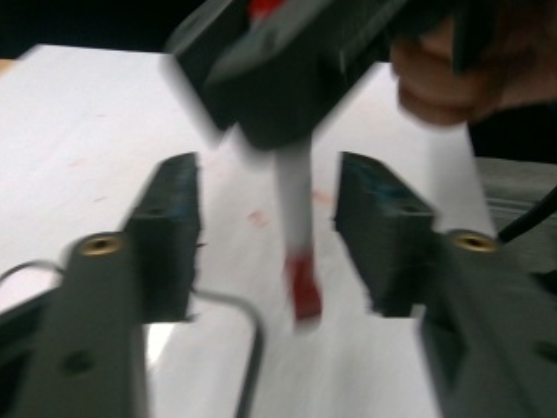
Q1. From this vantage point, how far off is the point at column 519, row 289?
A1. Roughly 6.5 cm from the viewpoint.

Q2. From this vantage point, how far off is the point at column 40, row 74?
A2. Roughly 41.2 cm from the viewpoint.

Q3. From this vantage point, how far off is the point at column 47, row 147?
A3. Roughly 31.3 cm from the viewpoint.

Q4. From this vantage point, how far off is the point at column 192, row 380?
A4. Roughly 17.5 cm from the viewpoint.

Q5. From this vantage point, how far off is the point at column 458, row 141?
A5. Roughly 32.0 cm from the viewpoint.

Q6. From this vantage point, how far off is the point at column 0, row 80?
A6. Roughly 39.9 cm from the viewpoint.

